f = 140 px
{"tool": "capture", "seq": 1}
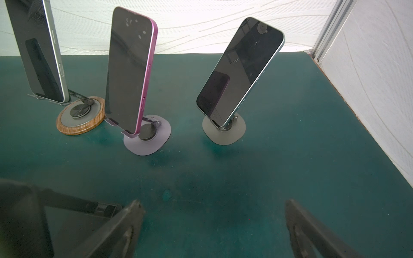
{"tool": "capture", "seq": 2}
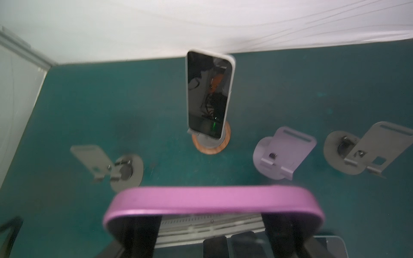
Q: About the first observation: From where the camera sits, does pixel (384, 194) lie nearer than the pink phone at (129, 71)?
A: no
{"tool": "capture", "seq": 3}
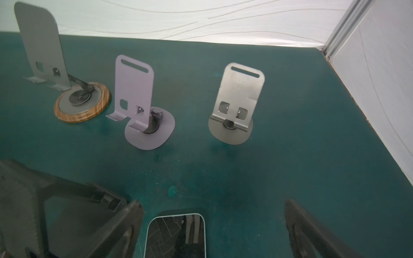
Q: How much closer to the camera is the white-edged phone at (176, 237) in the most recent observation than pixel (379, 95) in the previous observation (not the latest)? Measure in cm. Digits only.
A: 15.1
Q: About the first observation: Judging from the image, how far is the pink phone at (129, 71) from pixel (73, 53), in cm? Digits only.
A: 47.4
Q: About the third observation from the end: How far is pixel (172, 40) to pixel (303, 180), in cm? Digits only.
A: 47.3
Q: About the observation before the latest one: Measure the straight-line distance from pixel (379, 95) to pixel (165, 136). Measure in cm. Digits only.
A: 51.8
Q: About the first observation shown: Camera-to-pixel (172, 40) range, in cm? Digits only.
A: 44.4
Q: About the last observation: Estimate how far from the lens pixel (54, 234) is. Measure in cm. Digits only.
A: 17.7
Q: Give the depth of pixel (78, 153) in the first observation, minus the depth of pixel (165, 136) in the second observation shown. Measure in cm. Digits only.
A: -11.8
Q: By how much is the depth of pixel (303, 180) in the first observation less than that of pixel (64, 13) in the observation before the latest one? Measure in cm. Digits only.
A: 14.4
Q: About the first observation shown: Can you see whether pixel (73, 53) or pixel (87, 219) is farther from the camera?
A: pixel (73, 53)
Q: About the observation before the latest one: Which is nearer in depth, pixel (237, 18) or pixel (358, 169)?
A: pixel (358, 169)
